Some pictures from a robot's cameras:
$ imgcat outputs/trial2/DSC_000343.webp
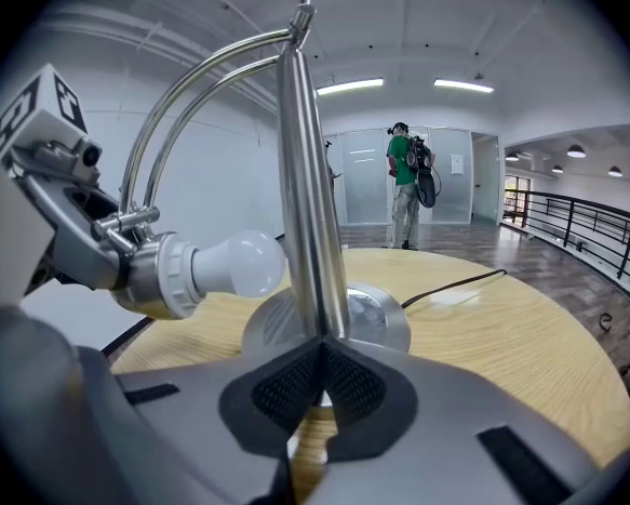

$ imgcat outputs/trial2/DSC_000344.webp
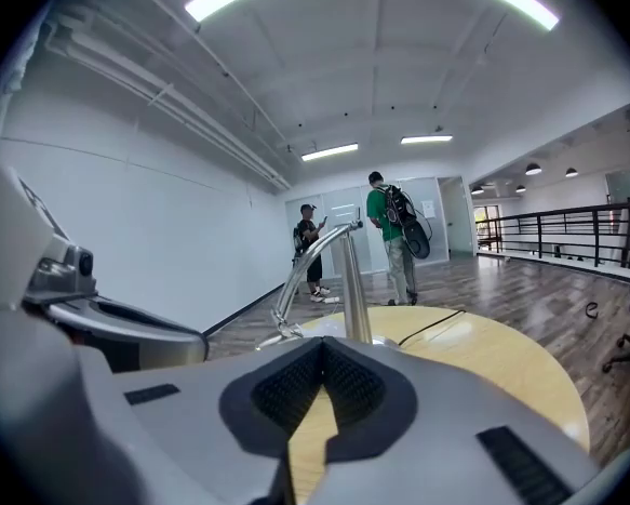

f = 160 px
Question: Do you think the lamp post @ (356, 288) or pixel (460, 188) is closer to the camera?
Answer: the lamp post @ (356, 288)

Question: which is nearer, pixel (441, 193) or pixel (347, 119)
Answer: pixel (347, 119)

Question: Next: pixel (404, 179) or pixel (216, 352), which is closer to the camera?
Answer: pixel (216, 352)

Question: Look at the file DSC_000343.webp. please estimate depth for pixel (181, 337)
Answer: 0.16 metres

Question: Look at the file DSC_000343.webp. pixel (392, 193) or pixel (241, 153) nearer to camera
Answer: pixel (241, 153)

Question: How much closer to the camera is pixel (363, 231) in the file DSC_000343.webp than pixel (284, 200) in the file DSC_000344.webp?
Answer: 1.32 metres

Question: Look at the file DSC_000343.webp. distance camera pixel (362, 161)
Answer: 3.81 metres

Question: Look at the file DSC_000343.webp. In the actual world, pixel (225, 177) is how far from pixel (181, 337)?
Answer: 2.87 metres

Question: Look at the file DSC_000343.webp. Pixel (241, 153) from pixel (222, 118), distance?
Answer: 0.72 metres

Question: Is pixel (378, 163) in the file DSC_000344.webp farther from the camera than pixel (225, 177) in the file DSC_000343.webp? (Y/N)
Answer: Y

